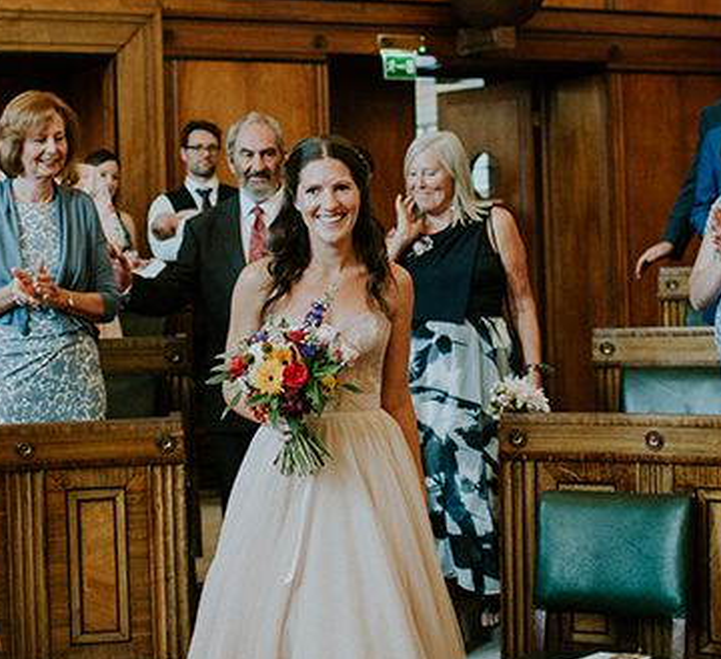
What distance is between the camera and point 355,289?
493cm

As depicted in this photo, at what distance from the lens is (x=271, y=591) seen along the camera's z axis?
469cm

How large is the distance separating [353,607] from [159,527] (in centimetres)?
96

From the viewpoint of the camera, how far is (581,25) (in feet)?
38.4

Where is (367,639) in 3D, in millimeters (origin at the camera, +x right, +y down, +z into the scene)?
(18, 732, 4571)

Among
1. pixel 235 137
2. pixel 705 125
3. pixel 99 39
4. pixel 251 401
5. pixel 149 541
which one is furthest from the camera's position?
pixel 99 39

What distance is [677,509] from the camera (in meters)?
4.82

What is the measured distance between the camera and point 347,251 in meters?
4.98

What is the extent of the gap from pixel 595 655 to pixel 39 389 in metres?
1.76

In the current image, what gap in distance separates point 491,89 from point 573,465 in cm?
773

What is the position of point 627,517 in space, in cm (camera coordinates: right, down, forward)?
(68, 48, 488)

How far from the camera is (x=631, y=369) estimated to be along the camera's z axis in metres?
6.43

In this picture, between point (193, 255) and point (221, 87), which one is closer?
point (193, 255)

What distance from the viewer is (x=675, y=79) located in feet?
39.2

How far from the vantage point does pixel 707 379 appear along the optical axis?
625 centimetres

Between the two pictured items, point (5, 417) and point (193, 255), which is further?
point (193, 255)

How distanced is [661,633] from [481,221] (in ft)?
5.54

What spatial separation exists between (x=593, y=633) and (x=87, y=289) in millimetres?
1722

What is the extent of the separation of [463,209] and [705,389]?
100 cm

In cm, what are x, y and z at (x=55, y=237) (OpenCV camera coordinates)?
(-86, -26, 547)

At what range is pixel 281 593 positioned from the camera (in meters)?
4.66

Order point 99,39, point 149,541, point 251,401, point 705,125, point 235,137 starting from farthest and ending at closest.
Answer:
point 99,39 → point 705,125 → point 235,137 → point 149,541 → point 251,401

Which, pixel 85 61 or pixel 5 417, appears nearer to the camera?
pixel 5 417
